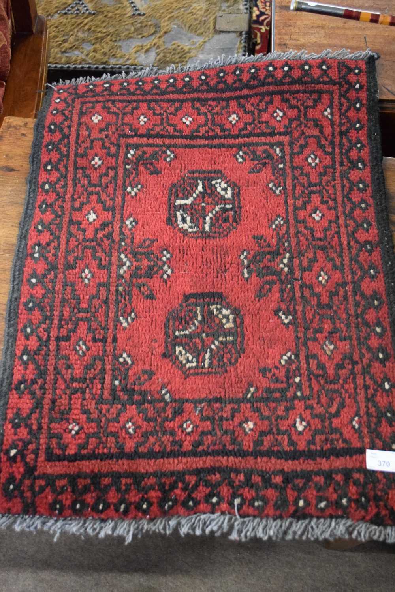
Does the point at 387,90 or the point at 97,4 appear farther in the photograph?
the point at 97,4

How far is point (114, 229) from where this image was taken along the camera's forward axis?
1248 millimetres

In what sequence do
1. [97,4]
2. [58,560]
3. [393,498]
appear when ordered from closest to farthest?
[393,498] < [58,560] < [97,4]

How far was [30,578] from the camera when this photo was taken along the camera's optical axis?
123cm

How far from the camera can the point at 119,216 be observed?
1.26 meters

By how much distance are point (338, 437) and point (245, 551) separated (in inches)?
17.0

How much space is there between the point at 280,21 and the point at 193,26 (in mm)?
300

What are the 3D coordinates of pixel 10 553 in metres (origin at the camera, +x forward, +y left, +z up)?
(1.25, 0.50, -0.68)

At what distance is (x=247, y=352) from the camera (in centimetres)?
115

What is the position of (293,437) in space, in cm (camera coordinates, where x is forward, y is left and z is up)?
(108, -22, -32)

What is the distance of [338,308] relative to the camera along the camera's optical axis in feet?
3.85

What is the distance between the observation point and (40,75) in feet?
4.53

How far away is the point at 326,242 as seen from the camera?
1229mm

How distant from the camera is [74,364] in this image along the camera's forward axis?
3.77 ft

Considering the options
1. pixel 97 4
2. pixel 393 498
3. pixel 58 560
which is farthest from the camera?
pixel 97 4

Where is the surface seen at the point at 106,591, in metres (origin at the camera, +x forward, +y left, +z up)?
(1.22, 0.23, -0.76)

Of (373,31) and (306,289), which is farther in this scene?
(373,31)

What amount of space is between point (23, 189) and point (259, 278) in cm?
70

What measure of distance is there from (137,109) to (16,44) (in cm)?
44

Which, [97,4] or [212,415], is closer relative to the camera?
[212,415]

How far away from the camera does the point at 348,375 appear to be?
1122 mm

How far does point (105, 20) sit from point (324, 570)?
71.0 inches

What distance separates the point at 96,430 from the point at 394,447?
0.68 m
